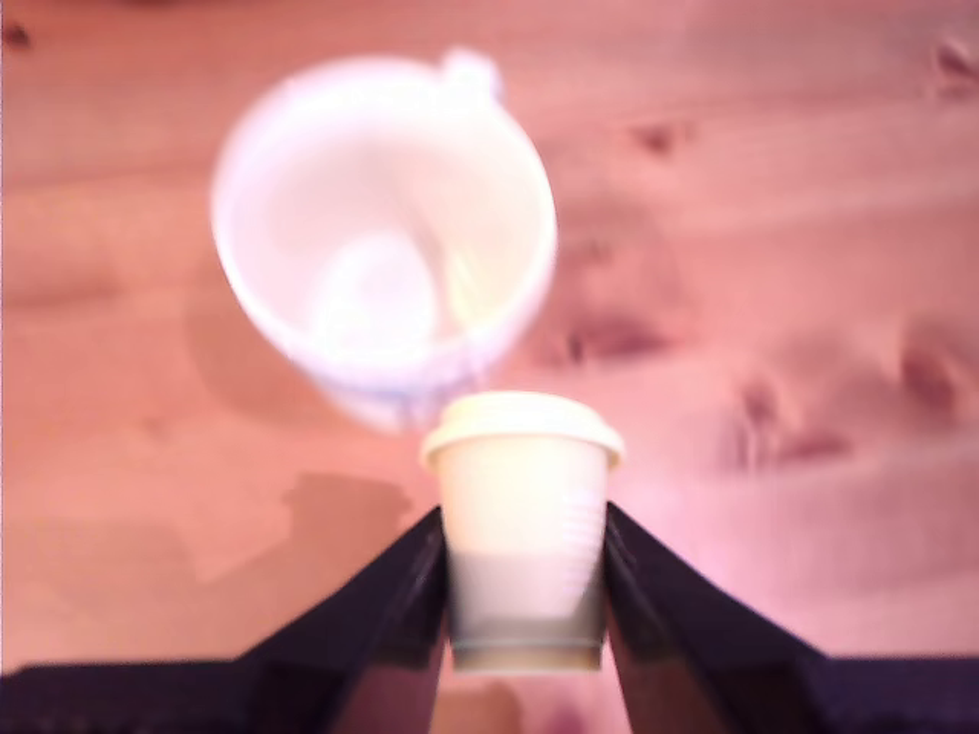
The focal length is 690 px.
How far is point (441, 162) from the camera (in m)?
0.206
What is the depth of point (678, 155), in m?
0.281
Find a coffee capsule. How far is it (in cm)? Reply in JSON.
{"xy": [523, 519], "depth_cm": 11.0}
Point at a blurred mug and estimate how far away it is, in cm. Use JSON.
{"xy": [381, 230], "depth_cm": 24.7}
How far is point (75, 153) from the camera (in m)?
0.259
